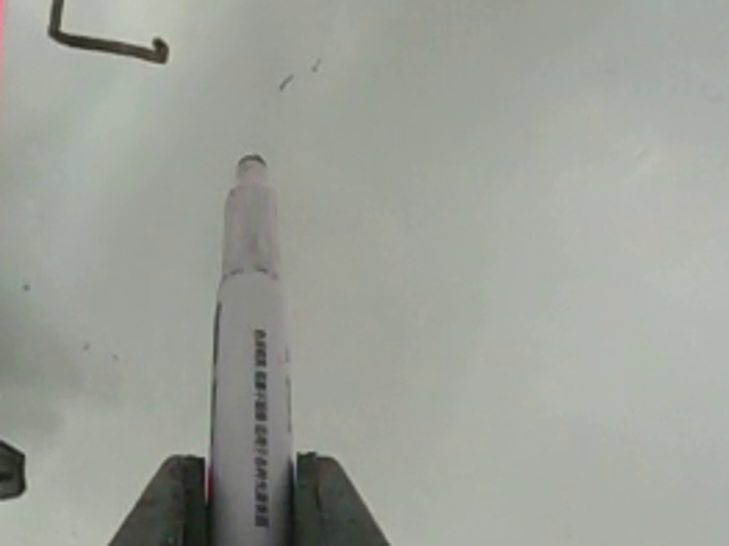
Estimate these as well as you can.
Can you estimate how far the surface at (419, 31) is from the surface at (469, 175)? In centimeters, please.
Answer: about 3.5 cm
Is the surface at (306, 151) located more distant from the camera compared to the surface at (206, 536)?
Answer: yes
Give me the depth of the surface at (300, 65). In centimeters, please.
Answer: about 26.4 cm
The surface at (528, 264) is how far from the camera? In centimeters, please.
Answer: about 28.1 cm
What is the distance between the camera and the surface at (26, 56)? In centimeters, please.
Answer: about 27.3 cm
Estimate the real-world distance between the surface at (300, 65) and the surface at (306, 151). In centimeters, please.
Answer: about 2.0 cm
